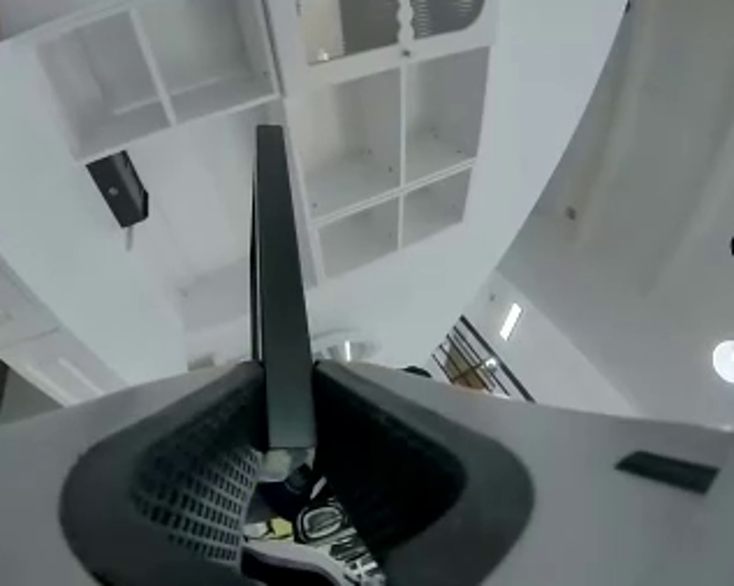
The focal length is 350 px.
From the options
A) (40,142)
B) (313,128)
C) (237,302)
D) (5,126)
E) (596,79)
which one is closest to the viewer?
(5,126)

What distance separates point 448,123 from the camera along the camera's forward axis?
44.49 inches

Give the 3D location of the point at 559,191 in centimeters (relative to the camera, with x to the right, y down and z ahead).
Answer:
(295.2, -138.0, 498.0)

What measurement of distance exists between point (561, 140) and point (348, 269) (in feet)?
4.92

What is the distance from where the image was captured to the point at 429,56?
0.74 metres

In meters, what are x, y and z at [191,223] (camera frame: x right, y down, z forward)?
(-0.570, -0.207, 1.028)

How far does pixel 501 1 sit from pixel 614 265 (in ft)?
16.33

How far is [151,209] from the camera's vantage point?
915 millimetres

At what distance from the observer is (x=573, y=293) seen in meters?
5.15

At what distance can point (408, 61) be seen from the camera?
72.3 cm

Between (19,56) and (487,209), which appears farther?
(487,209)

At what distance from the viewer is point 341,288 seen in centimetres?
160.7

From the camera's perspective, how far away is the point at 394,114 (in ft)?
2.87

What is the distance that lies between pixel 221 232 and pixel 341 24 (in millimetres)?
790

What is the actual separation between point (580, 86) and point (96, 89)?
2150 millimetres

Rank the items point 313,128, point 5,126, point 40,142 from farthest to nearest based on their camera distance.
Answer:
point 313,128 > point 40,142 > point 5,126

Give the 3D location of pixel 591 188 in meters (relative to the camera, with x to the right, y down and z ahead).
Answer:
(3.248, -1.288, 4.584)

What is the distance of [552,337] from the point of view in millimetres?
5339

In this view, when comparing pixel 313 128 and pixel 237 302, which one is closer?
pixel 313 128

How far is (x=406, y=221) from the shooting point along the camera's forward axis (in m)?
1.31

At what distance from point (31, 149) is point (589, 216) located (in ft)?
19.70

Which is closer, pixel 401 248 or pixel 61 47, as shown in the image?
pixel 61 47

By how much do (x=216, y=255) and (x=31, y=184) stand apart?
2.637ft
